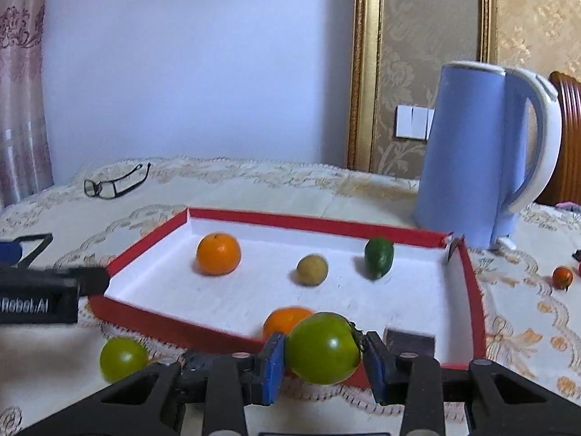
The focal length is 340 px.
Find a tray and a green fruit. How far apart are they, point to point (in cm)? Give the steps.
Tray: pixel (475, 292), depth ≈ 26.2 cm
Green fruit: pixel (323, 354), depth ≈ 12.6 cm
Gap in the image plane ≈ 12.6 cm
Depth gap = 26.2 - 12.6 = 13.6 cm
Total distance = √(gap in the image plane² + depth gap²) = √(12.6² + 13.6²) = 18.5 cm
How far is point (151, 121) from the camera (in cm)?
99.5
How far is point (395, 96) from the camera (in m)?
0.848
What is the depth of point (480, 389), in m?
0.071
